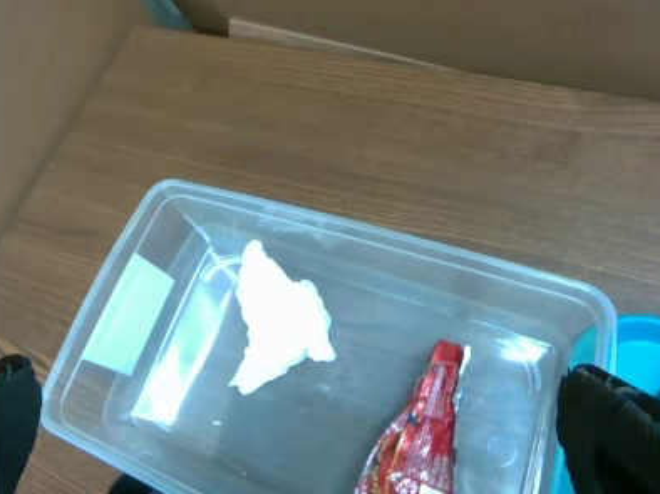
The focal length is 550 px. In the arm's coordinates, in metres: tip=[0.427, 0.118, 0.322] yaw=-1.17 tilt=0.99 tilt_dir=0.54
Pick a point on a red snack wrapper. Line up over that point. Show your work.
Red snack wrapper: at (409, 468)
Where the gripper would land: (394, 471)
Error right in the image: about 0.009 m
Error up in the image: about 0.001 m
Image right, in the arm's axes = (cos(yaw), sin(yaw)) = (cos(-1.17), sin(-1.17)) = (0.390, -0.921)
Image up, in the arm's axes = (-sin(yaw), cos(yaw)) = (0.921, 0.390)
Move = error right * image right + error up * image up = 0.009 * (0.390, -0.921) + 0.001 * (0.921, 0.390) = (0.004, -0.008) m
Target = tip + move = (0.427, 0.118) + (0.004, -0.008) = (0.431, 0.110) m
Distance to move = sqrt(0.004^2 + (-0.008)^2) = 0.009 m
Lined up before moving (within 0.02 m)? 0.009 < 0.02, so yes
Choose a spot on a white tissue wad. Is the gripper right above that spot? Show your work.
White tissue wad: at (283, 310)
Where the gripper would land: (394, 471)
Error right in the image: about -0.071 m
Error up in the image: about 0.104 m
Image right, in the arm's axes = (cos(yaw), sin(yaw)) = (cos(-1.17), sin(-1.17)) = (0.390, -0.921)
Image up, in the arm's axes = (-sin(yaw), cos(yaw)) = (0.921, 0.390)
Move = error right * image right + error up * image up = -0.071 * (0.390, -0.921) + 0.104 * (0.921, 0.390) = (0.068, 0.106) m
Target = tip + move = (0.427, 0.118) + (0.068, 0.106) = (0.495, 0.224) m
Distance to move = sqrt(0.068^2 + 0.106^2) = 0.126 m
Lined up (within 0.02 m)? 0.126 >= 0.02, so no
